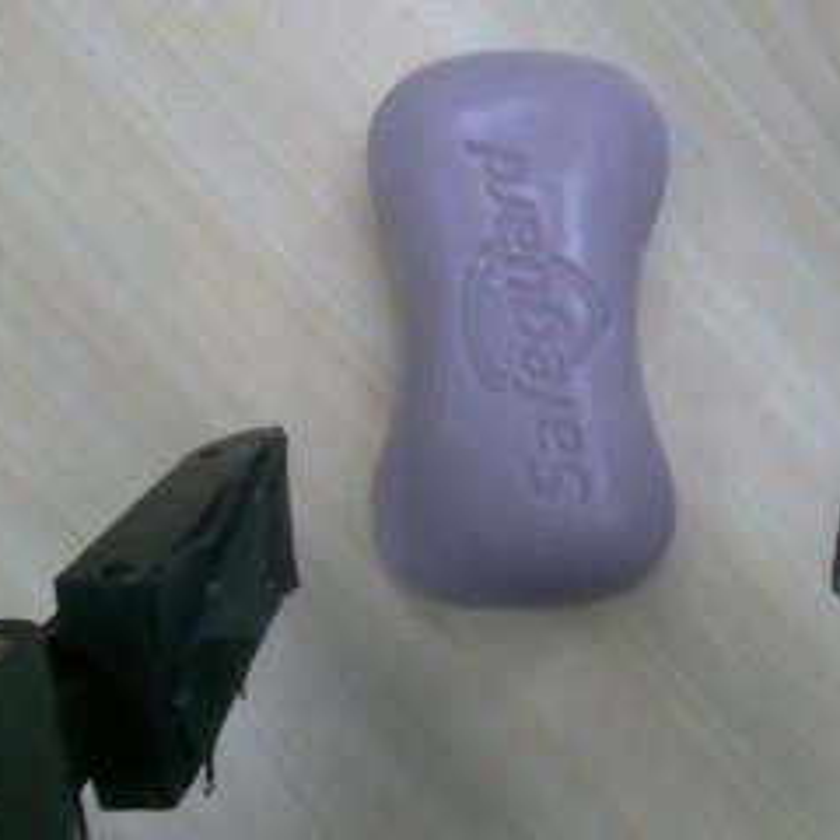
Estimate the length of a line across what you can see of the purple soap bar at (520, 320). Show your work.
True span ≈ 8.7 cm
Endpoints: (518, 53), (524, 603)
Apparent span = sqrt((524 - 518)^2 + (603 - 53)^2) = 550 px
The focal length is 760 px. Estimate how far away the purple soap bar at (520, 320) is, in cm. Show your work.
Depth = focal length * true span / apparent span = 760 * 8.7 / 550 = 12.0 cm
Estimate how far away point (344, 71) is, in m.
0.153
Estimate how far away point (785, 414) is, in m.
0.155
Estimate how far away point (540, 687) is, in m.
0.154
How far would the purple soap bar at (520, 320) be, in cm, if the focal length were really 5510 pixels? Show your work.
Depth = focal length * true span / apparent span = 5510 * 8.7 / 550 = 87.2 cm
